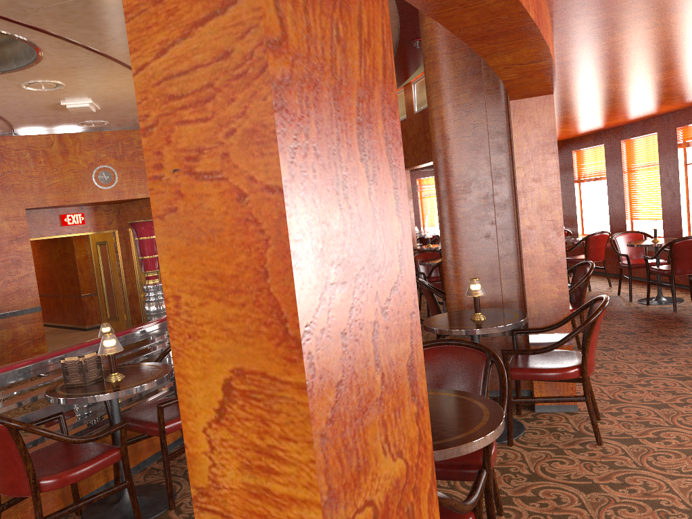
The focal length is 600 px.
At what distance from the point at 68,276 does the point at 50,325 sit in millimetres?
1748

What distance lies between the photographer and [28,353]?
9.18 m

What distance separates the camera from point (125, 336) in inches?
149

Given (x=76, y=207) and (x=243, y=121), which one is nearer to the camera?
(x=243, y=121)

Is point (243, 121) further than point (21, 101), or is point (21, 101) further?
point (21, 101)

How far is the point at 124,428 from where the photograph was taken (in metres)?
2.90

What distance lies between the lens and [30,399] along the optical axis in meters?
3.16

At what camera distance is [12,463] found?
8.48 feet

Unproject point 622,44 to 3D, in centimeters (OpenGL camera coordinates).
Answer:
(159, 129, -346)

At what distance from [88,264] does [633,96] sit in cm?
1065

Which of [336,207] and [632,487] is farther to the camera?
[632,487]

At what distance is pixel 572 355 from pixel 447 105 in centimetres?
190

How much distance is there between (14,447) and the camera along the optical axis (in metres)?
2.55

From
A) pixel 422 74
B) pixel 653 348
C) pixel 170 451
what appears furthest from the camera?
pixel 422 74

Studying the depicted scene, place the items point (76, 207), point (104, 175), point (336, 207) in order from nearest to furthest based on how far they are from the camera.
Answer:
point (336, 207) < point (104, 175) < point (76, 207)

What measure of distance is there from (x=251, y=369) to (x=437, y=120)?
376 centimetres

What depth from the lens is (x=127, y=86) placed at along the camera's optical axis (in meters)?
7.06

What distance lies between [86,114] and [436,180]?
6010 millimetres

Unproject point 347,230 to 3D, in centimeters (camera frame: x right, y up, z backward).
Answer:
(0, 6, -89)

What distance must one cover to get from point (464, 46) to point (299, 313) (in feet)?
12.6

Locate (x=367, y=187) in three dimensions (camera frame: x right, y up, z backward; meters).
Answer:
(0.03, 0.13, -0.94)

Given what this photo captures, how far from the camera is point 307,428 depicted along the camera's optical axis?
80 centimetres

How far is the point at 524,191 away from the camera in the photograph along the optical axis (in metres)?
3.86
